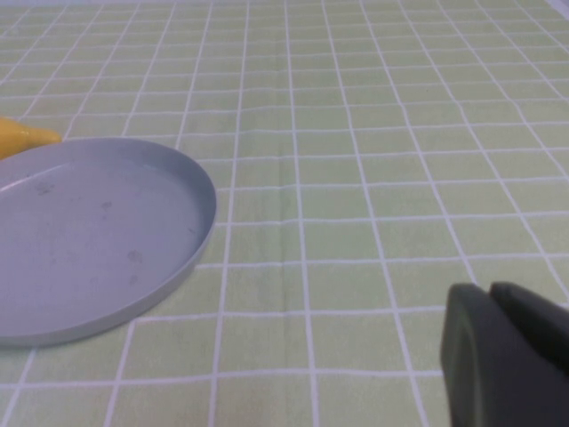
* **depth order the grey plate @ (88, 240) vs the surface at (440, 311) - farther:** the grey plate @ (88, 240)
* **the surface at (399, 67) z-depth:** 59.6 cm
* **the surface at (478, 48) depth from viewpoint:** 63.2 cm
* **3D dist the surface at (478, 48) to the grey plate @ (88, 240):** 49.6 cm
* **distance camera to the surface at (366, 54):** 62.7 cm
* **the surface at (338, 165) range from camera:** 43.9 cm
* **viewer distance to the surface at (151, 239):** 36.3 cm
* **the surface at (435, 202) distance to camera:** 39.6 cm
